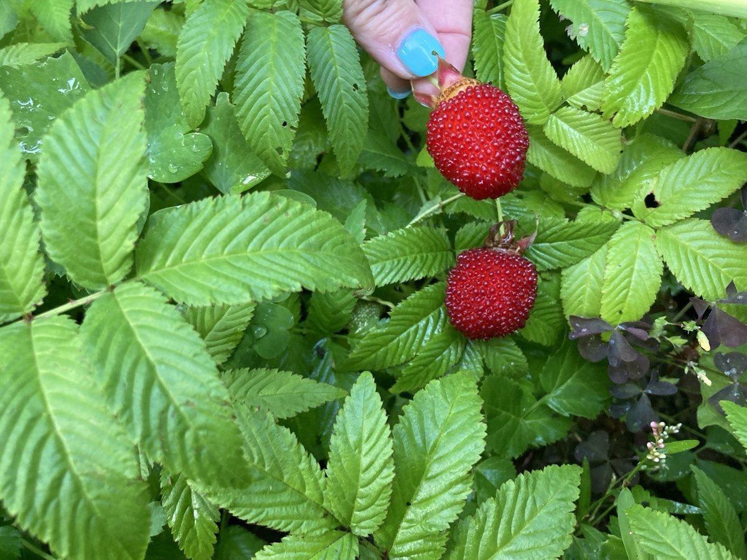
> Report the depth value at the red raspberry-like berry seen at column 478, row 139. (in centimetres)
17.9 cm
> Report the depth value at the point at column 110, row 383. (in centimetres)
12.6 cm
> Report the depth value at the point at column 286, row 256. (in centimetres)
14.0 cm
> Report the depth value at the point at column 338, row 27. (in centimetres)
18.8 cm
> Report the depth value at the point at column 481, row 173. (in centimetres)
17.9 cm
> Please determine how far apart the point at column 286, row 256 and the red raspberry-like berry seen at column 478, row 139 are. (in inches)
2.6 in
